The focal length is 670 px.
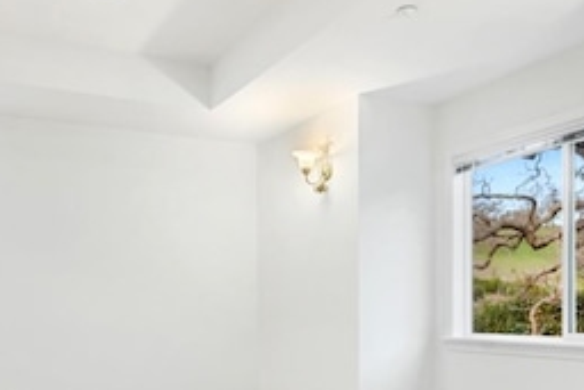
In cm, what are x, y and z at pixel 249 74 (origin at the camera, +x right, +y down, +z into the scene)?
(-27, -69, 417)

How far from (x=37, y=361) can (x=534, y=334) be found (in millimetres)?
3316

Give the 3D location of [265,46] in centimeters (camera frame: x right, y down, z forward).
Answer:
(-16, -81, 399)

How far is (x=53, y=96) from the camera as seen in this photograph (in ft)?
14.3

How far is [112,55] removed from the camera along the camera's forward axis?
4.45m

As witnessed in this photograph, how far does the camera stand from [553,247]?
4055 millimetres

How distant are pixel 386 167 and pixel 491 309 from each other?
1.13 metres

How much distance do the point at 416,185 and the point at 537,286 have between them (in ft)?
3.41

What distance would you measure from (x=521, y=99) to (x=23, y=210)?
131 inches

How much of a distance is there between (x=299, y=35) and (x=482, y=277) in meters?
1.97

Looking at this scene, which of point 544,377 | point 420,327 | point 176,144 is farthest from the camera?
point 176,144

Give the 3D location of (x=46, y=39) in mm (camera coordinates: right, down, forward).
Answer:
(-1512, -927, 4224)

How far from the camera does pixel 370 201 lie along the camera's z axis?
4464 millimetres

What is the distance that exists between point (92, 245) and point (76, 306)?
0.47m

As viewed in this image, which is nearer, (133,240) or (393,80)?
(393,80)

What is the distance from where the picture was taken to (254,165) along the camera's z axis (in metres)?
5.68

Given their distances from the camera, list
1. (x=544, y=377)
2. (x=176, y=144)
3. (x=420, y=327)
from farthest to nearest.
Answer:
(x=176, y=144) > (x=420, y=327) > (x=544, y=377)

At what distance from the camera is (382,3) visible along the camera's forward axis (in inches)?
126

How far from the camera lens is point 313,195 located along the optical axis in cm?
491

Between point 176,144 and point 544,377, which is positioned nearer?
point 544,377

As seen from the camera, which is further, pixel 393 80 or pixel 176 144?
pixel 176 144

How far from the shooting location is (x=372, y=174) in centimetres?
450

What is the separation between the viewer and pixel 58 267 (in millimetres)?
4767
